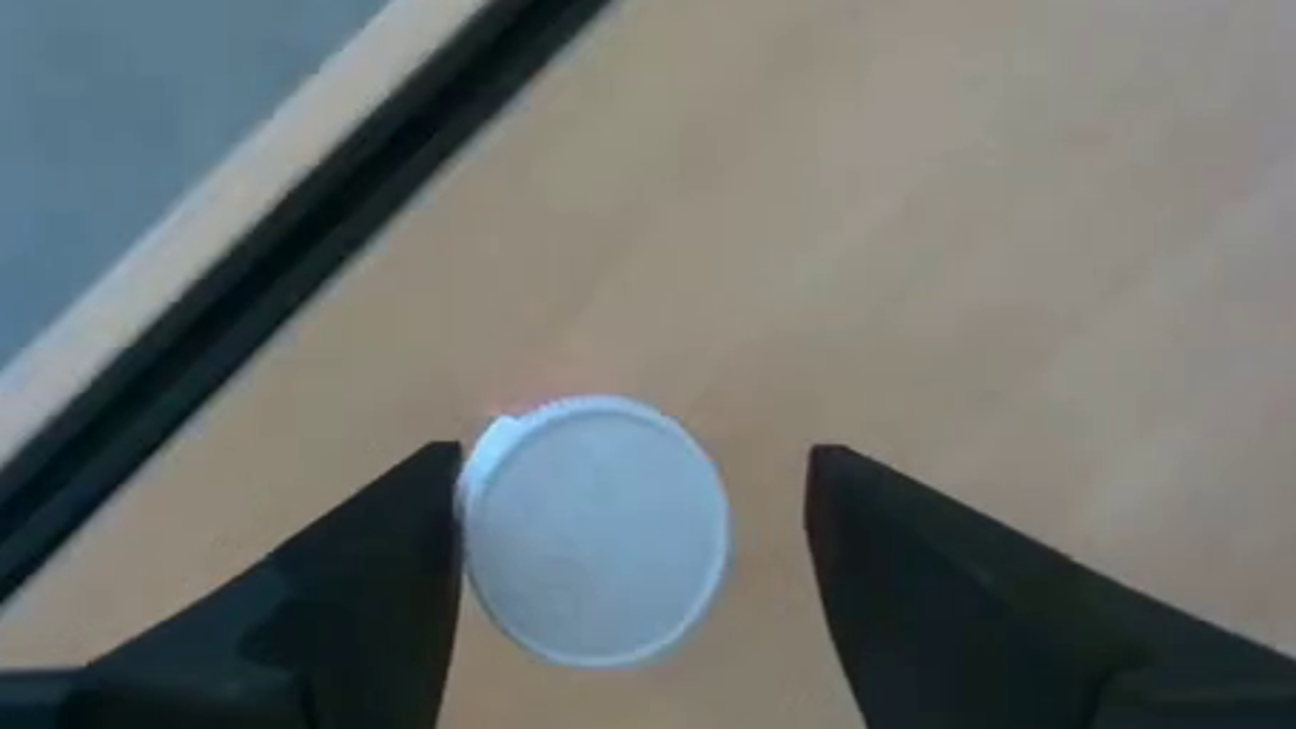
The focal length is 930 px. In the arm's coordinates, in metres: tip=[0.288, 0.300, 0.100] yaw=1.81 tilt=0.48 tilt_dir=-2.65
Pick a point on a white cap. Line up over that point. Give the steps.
White cap: at (593, 511)
Spot straight below the gripper: (640, 482)
Gap right in the picture ≈ -0.003 m
Gap up in the picture ≈ -0.001 m
Picture right, in the arm's axes = (cos(yaw), sin(yaw)) = (cos(1.81), sin(1.81)) = (-0.237, 0.972)
Picture up, in the arm's axes = (-sin(yaw), cos(yaw)) = (-0.972, -0.237)
Move = gap right × picture right + gap up × picture up = -0.003 × (-0.237, 0.972) + (-0.001) × (-0.972, -0.237) = (0.002, -0.003) m
Target = tip + move = (0.288, 0.300) + (0.002, -0.003) = (0.290, 0.297) m
Distance to move = √(0.002² + (-0.003)²) = 0.004 m
Lined up already (within 0.02 m)? 0.004 < 0.02, so yes
